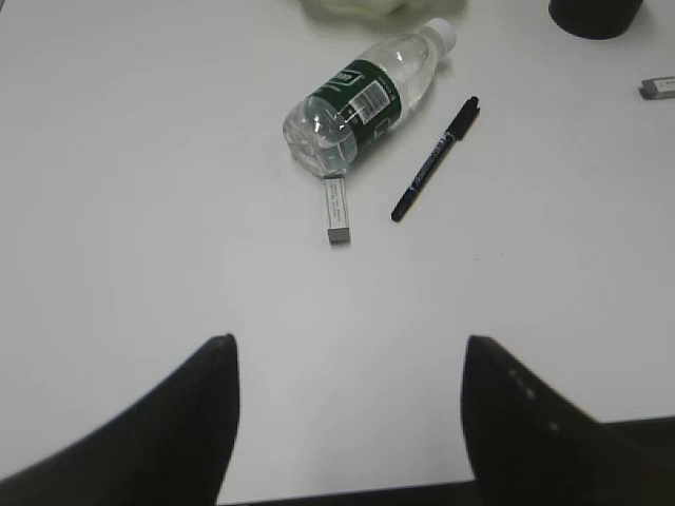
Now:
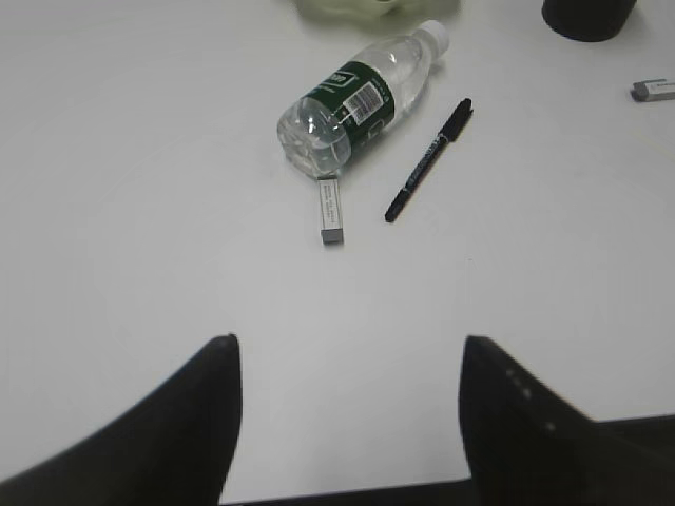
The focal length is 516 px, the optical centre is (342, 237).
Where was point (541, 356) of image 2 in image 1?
[549, 357]
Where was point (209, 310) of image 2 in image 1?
[214, 309]
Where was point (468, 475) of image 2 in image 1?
[471, 477]
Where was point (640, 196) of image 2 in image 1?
[649, 195]
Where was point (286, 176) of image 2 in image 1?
[291, 175]
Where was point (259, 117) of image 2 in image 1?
[265, 116]
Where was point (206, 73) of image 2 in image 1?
[211, 72]
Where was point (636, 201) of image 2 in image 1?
[645, 200]
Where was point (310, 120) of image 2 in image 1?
[316, 119]
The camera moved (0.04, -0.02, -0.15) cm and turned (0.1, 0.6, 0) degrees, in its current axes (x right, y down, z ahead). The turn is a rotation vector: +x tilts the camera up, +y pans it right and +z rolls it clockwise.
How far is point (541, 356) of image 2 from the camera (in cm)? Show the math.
In image 1: (549, 357)
Lens distortion: small
With the camera's turn undone = (549, 357) rotated by (-0.1, -0.6, 0) degrees = (543, 357)
Parallax in x = 543 − 541 = 2 px, too small to triangulate
Depth ≈ 32.7 cm
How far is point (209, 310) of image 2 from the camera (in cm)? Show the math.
In image 1: (214, 309)
Lens distortion: small
With the camera's turn undone = (214, 309) rotated by (-0.1, -0.6, 0) degrees = (208, 310)
Parallax in x = 208 − 209 = -1 px, too small to triangulate
Depth ≈ 34.6 cm
